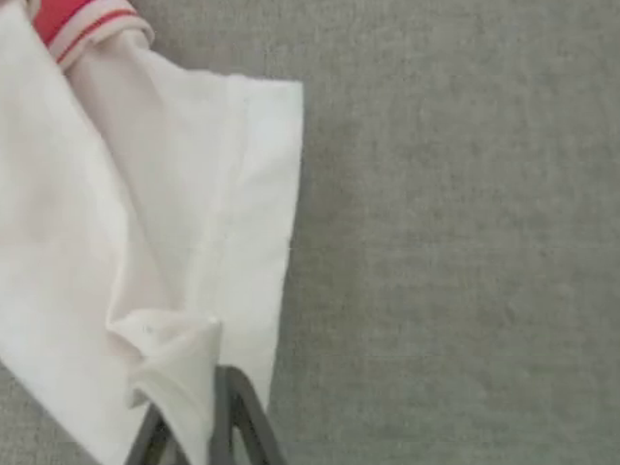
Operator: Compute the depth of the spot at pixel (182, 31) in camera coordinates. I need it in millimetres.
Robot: ~190 mm
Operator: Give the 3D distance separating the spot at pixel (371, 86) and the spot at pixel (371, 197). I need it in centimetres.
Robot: ~3.2 cm
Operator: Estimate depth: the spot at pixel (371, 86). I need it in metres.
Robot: ~0.173 m
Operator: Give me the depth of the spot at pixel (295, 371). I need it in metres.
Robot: ~0.141 m
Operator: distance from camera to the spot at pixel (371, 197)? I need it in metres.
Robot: ~0.158 m
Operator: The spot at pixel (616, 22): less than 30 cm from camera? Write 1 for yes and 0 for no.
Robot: 1
